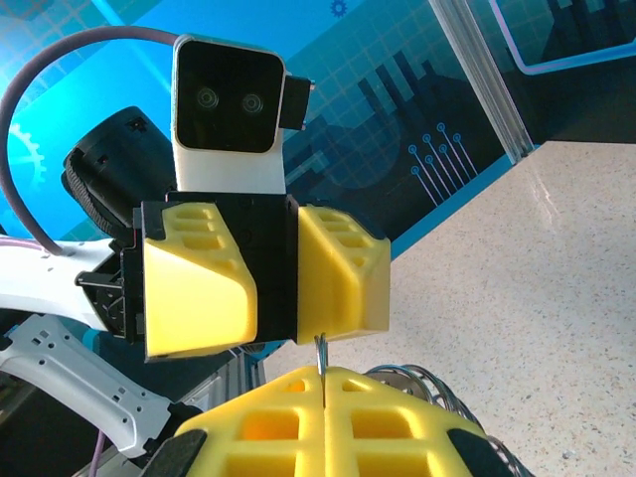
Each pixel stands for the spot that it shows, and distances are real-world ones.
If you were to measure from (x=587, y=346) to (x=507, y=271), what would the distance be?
0.545 ft

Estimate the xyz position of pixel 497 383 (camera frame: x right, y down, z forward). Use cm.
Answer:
(19.2, 15.2, 41.7)

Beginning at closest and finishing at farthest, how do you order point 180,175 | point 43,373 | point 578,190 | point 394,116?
point 180,175
point 43,373
point 578,190
point 394,116

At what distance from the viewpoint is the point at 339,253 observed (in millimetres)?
124

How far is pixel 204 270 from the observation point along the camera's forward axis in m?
0.098

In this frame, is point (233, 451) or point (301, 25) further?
point (301, 25)

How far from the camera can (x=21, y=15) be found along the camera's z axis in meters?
0.600

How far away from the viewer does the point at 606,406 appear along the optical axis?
0.336 meters

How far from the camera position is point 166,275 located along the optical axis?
0.339ft

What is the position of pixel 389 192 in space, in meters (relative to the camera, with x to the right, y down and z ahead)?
(0.144, -0.104, 0.806)

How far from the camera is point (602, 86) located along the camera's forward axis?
0.578 m

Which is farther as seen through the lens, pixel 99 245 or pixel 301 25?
pixel 301 25

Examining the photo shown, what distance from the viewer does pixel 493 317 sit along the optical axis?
0.492 metres

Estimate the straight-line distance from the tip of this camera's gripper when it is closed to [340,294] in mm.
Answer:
34

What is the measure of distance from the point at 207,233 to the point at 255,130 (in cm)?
6.8

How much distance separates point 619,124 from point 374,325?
685mm

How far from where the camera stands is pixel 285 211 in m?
0.176

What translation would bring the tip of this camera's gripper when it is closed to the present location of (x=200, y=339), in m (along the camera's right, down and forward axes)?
(-0.032, -0.010, 0.007)

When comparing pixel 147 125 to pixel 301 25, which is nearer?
pixel 147 125

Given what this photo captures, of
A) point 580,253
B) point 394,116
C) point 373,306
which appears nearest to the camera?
point 373,306

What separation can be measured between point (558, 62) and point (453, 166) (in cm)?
26.1

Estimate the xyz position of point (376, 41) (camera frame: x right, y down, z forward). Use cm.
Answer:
(10.6, -37.6, 72.2)

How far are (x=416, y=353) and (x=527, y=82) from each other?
21.19 inches

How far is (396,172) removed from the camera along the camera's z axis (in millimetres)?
797

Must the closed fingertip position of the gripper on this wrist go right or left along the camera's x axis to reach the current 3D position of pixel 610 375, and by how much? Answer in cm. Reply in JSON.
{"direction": "right", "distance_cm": 26.7}

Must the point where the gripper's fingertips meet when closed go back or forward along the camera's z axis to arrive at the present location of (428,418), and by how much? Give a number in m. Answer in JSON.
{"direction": "back", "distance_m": 0.027}

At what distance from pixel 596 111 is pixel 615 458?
532 mm
